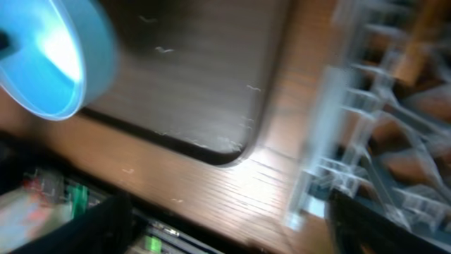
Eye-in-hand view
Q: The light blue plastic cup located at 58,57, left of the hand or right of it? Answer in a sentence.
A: The light blue plastic cup located at 58,57 is positioned to the gripper's left.
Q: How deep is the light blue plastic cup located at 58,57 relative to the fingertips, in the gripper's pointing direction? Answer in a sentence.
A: Projected onto the approach axis, the distance from the fingertips to the light blue plastic cup located at 58,57 comes to 16.9 cm.
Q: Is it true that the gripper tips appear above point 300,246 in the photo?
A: Yes.
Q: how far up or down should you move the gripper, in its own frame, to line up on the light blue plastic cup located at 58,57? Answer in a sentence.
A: From the hand camera's perspective, the light blue plastic cup located at 58,57 is offset from the gripper centerline by 3.8 cm up.
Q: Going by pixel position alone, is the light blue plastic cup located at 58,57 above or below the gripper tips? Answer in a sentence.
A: In the picture, the light blue plastic cup located at 58,57 is above the gripper tips.
